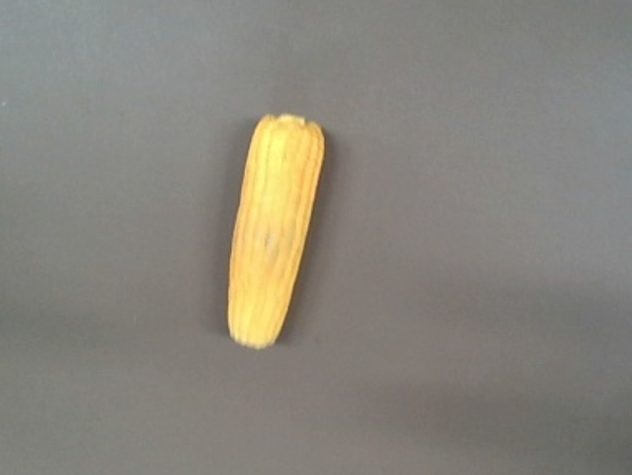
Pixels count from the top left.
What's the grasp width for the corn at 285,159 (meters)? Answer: It's about 0.046 m across.
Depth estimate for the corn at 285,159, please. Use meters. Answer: The corn at 285,159 sits about 0.403 m away.
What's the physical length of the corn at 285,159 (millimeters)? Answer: Around 155 mm, longest side.
